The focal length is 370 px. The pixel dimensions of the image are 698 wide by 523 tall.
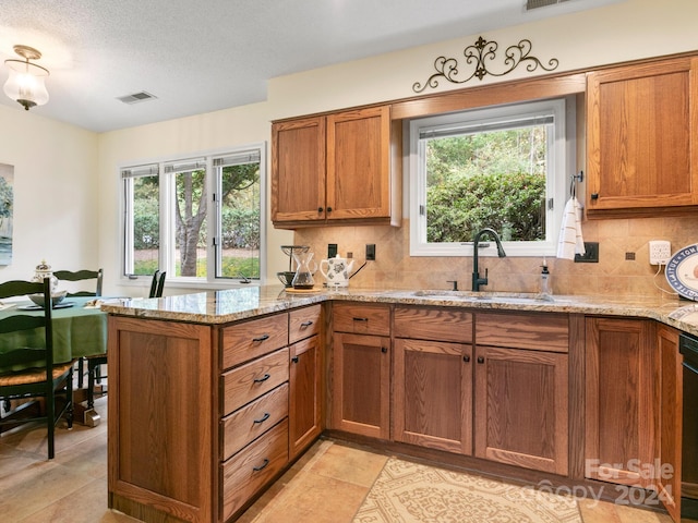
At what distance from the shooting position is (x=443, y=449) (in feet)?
6.68

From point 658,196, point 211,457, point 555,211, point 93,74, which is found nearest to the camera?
point 211,457

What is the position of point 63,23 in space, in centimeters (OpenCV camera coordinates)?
(-179, -149, 231)

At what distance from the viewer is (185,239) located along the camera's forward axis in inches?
157

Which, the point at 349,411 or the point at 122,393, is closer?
the point at 122,393

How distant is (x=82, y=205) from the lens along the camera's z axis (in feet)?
13.9

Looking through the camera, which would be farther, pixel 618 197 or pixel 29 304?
pixel 29 304

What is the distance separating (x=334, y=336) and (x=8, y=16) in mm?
2779

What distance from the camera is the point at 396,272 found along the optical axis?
282 centimetres

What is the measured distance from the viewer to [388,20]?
2307 mm

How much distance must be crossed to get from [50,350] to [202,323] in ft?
4.10

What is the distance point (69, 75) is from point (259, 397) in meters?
3.10

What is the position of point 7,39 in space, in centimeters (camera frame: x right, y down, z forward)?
(-228, -148, 246)

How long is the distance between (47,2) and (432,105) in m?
2.38

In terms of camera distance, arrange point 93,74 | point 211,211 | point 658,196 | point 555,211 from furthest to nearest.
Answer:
point 211,211
point 93,74
point 555,211
point 658,196

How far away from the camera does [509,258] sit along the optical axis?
2523 millimetres

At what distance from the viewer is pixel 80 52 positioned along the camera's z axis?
2.65 meters

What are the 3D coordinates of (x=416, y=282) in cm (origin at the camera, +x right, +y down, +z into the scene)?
(50, 16, 276)

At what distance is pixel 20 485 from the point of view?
6.07ft

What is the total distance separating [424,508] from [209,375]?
116 cm

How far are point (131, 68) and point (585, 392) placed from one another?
12.3ft

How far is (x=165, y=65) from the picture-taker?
286cm
